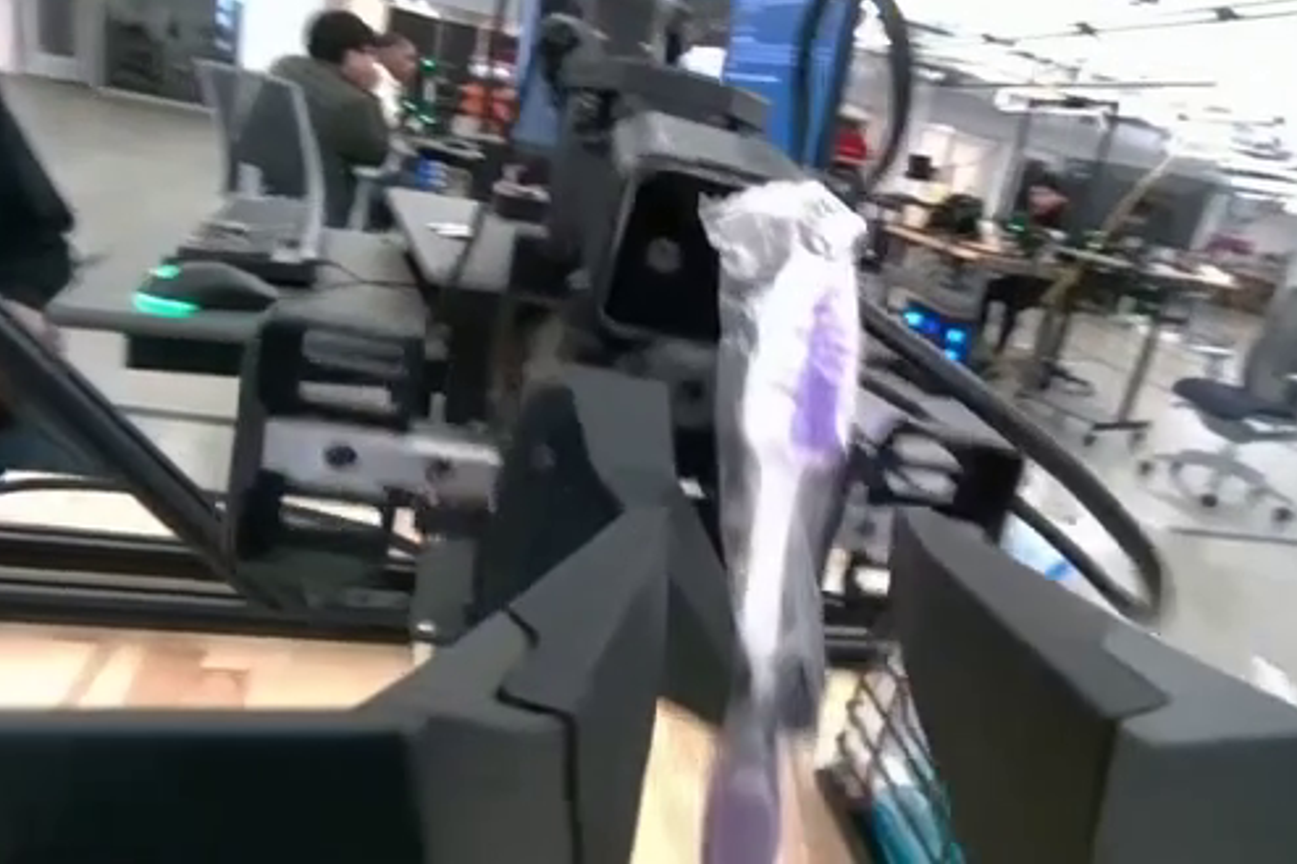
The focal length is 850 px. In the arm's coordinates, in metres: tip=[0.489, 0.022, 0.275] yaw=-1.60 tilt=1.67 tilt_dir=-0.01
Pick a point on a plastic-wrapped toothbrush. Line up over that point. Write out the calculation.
Plastic-wrapped toothbrush: at (778, 418)
Spot straight below the gripper: (724, 777)
Gap right in the image ≈ -0.002 m
Gap up in the image ≈ 0.013 m
Image right, in the arm's axes = (cos(yaw), sin(yaw)) = (cos(-1.60), sin(-1.60)) = (-0.029, -1.000)
Image up, in the arm's axes = (-sin(yaw), cos(yaw)) = (1.000, -0.029)
Move = gap right × image right + gap up × image up = -0.002 × (-0.029, -1.000) + 0.013 × (1.000, -0.029) = (0.013, 0.002) m
New position = tip + move = (0.489, 0.022) + (0.013, 0.002) = (0.502, 0.024) m
Distance to move = √(0.013² + 0.002²) = 0.013 m
Lined up before moving (within 0.02 m)? 0.013 < 0.02, so yes
